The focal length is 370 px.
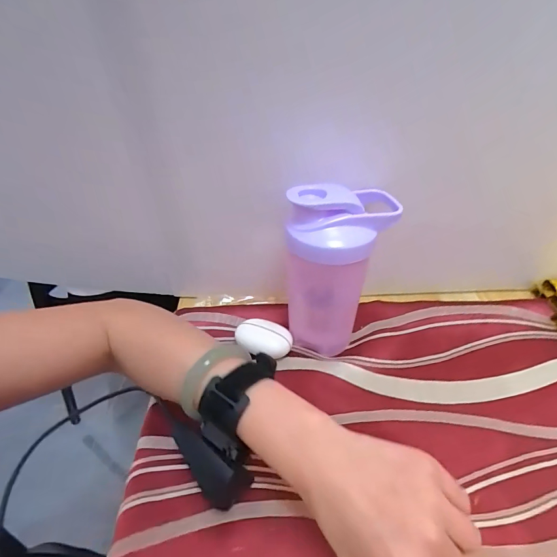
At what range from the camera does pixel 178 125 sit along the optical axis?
38.5cm

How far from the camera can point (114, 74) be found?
13.76 inches

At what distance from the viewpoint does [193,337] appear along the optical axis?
0.30 metres

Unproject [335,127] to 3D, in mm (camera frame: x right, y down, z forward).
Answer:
(50, -131, 319)

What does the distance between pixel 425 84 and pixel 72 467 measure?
52.67 inches

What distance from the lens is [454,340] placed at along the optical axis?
422mm

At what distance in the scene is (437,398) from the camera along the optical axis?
36.5cm

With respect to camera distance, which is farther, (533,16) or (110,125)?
(110,125)

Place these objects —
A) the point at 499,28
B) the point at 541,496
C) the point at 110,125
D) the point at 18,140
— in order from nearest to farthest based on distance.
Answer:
the point at 499,28 → the point at 541,496 → the point at 110,125 → the point at 18,140

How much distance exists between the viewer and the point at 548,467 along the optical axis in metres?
0.31

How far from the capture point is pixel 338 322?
1.291 feet

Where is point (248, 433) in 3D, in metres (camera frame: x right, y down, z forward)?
(-0.021, 0.107, 0.254)

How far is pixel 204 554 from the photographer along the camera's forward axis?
0.859ft

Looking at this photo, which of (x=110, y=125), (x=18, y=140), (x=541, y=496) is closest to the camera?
(x=541, y=496)

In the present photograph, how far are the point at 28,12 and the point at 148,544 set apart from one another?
46.5 centimetres

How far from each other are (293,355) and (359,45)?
11.67 inches

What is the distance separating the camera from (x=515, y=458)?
0.32 meters

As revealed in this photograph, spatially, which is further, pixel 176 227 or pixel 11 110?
pixel 176 227

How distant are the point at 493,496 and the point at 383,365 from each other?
14.3cm

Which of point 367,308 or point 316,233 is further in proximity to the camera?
point 367,308

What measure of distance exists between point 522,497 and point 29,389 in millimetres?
390

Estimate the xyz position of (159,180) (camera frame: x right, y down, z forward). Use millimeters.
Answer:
(-159, -132, 493)

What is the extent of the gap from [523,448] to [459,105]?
0.31 meters
